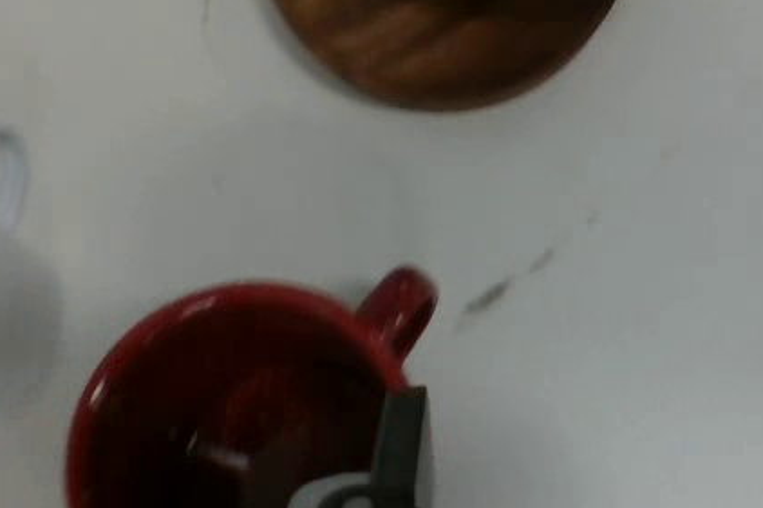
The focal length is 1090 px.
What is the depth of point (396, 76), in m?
0.421
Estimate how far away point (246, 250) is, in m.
0.411
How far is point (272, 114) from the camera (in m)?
0.426
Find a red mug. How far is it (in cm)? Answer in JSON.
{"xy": [239, 398], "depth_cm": 39.3}
